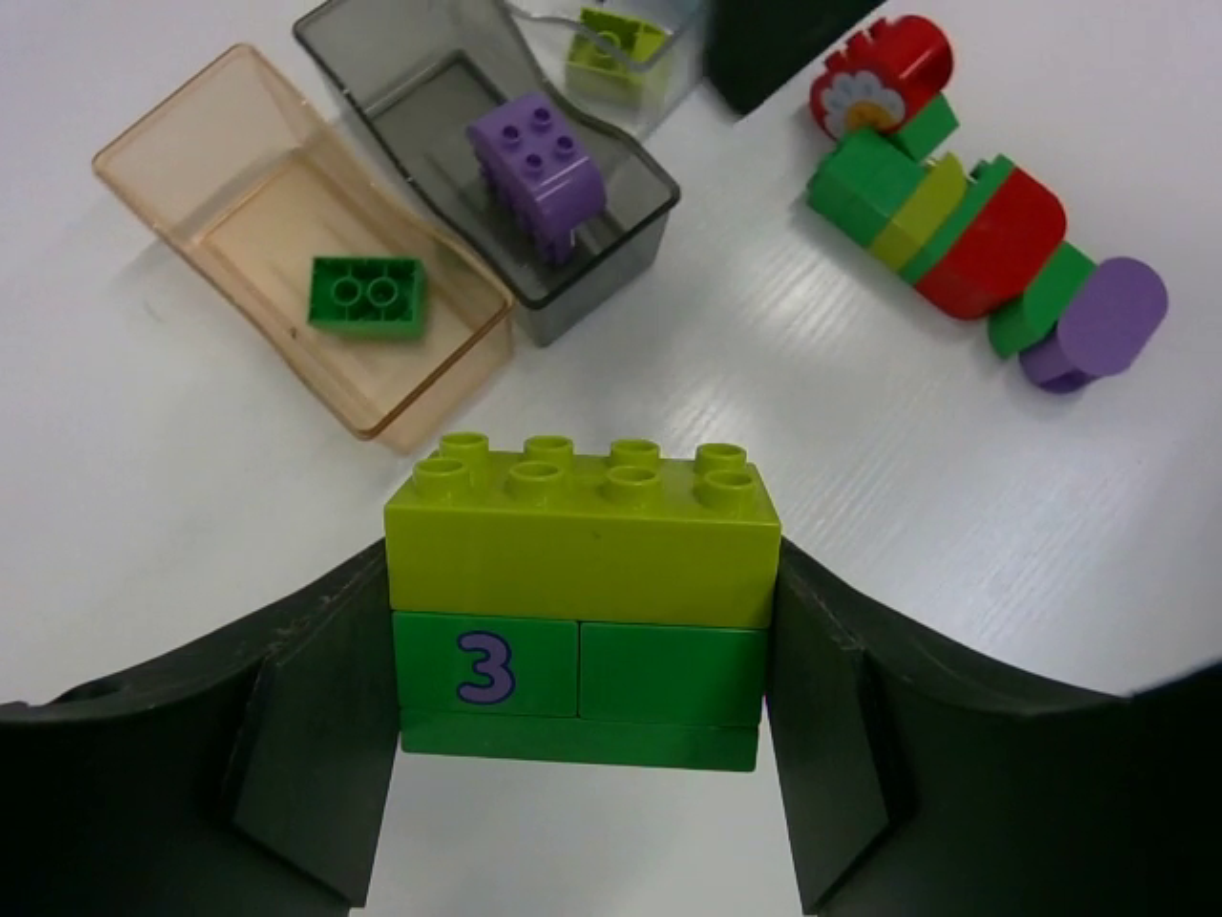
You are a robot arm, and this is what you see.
Please say which way the dark green lego seen at 363,297 must be moved horizontally for it to be centred in this photo.
=> right
Is the dark green lego seen at 363,297 less wide than 2.4 in?
=> yes
Does the lime green lego seen at 631,535 lie closer to the camera than the dark green lego seen at 363,297, or farther from it?
=> closer
